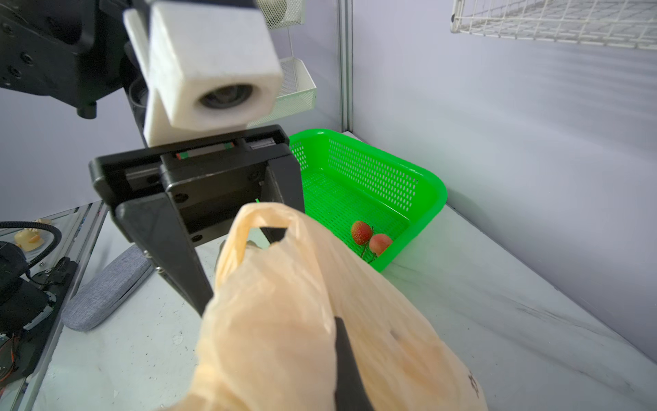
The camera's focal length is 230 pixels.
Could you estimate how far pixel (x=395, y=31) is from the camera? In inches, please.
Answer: 19.6 inches
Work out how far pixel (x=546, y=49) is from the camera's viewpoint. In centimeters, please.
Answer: 28.8 centimeters
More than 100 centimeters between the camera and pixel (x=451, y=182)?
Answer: no
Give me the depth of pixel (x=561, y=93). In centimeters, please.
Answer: 28.8 centimeters
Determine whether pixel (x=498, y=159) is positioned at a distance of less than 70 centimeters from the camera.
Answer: yes
